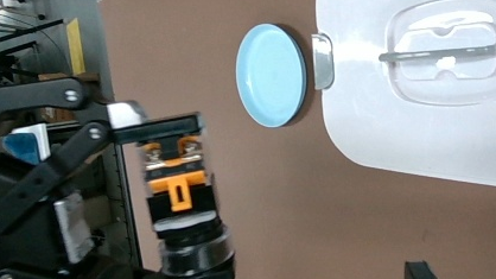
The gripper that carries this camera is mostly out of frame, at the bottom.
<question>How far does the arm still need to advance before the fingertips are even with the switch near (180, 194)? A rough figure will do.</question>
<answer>1 cm</answer>
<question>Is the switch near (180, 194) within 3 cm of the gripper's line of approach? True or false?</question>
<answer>False</answer>
